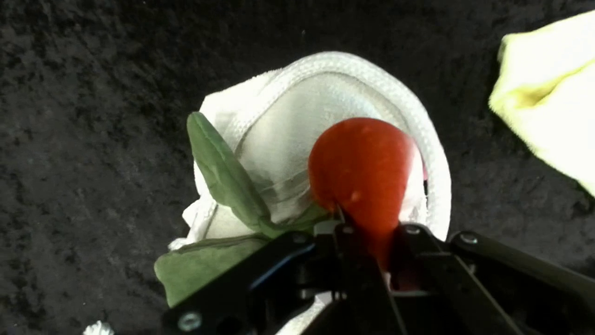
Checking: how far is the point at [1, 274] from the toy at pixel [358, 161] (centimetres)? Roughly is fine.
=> 33 cm
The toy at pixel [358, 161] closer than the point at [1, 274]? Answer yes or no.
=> Yes
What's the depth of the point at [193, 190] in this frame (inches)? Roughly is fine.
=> 11 in
